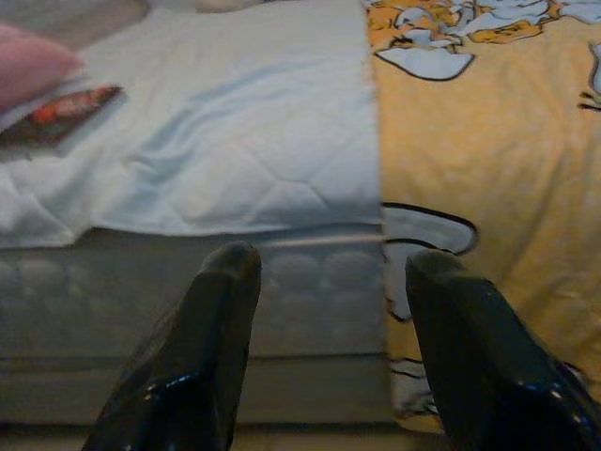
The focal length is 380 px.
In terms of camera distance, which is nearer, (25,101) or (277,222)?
(277,222)

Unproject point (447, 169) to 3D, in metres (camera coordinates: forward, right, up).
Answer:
(0.414, 0.153, 0.060)

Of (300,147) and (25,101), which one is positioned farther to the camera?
(25,101)

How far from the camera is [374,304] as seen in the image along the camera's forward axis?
50.5 centimetres

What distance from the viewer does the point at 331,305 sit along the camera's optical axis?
1.677ft

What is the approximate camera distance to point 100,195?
0.458 metres

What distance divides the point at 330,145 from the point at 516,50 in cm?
32.5

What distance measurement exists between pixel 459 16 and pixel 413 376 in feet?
2.266

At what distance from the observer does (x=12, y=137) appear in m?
0.562

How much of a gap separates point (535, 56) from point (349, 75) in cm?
25.4

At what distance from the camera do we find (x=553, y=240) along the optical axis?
41.7 cm

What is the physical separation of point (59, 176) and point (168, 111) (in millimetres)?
170

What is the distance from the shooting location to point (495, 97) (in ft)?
1.485

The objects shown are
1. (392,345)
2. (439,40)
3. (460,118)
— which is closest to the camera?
(460,118)

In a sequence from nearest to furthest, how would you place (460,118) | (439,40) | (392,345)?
(460,118) → (392,345) → (439,40)

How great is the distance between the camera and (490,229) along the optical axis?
421 millimetres

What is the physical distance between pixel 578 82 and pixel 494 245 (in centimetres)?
22.3

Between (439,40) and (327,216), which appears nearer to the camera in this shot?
(327,216)

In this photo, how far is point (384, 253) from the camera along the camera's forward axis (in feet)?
1.500

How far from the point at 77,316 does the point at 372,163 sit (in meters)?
0.473

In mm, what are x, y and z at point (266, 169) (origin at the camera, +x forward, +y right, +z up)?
(461, -48, 67)

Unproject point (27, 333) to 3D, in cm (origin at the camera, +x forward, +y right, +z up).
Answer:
(59.2, -43.4, -16.7)

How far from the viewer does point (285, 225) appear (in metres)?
0.451
